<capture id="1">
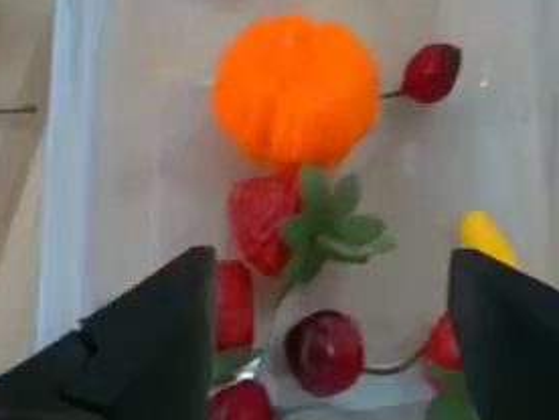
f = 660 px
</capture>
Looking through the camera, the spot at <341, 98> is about 19.0 centimeters away.
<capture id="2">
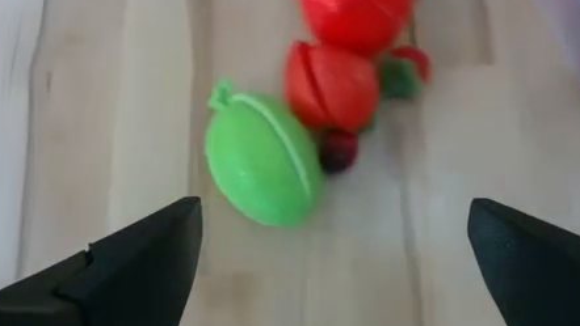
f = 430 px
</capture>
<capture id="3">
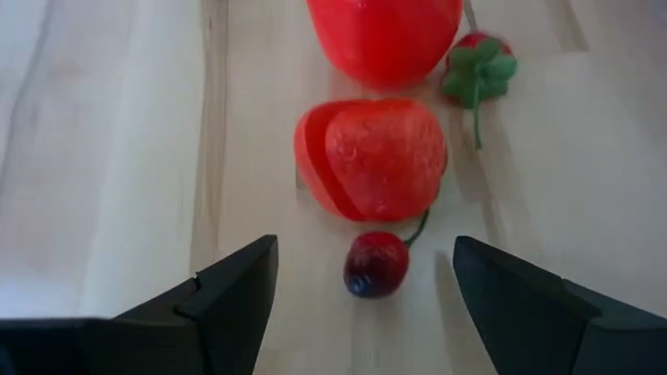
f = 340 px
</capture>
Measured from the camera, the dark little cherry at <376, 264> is 10.5 centimeters away.
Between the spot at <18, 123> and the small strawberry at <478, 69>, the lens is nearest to the small strawberry at <478, 69>.
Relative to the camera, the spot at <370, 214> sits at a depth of 11.2 centimeters.
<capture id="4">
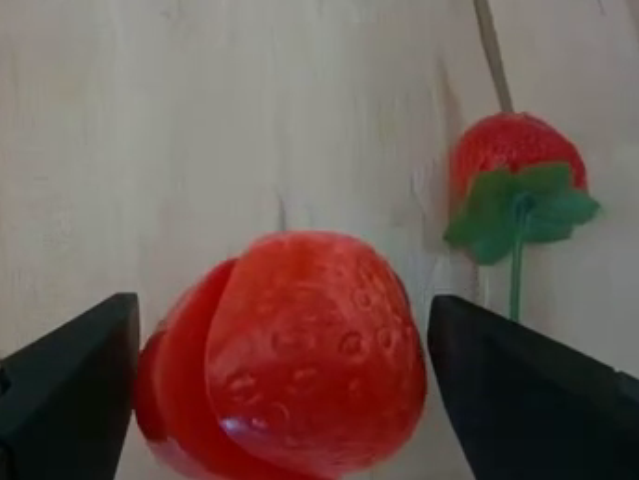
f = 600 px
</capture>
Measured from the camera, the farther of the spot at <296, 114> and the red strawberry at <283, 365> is the spot at <296, 114>.
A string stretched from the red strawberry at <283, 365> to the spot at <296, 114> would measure 6.9 centimeters.
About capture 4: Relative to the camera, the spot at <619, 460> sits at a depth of 6.8 centimeters.
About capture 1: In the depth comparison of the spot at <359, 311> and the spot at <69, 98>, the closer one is the spot at <69, 98>.
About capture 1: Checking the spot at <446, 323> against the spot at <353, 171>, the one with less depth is the spot at <446, 323>.
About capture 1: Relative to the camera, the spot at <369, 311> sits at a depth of 21.2 centimeters.
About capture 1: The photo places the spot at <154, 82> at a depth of 22.6 centimeters.
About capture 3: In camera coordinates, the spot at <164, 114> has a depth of 16.2 centimeters.
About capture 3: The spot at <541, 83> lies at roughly 14.4 centimeters from the camera.
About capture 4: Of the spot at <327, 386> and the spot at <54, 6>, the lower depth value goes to the spot at <327, 386>.
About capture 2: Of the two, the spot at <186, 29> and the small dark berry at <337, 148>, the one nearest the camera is the small dark berry at <337, 148>.
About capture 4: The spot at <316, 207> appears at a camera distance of 13.4 centimeters.
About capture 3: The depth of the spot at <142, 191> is 14.9 centimeters.
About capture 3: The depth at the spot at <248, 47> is 17.0 centimeters.
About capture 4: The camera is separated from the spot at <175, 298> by 12.7 centimeters.
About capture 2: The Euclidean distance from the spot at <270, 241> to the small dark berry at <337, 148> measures 6.1 centimeters.
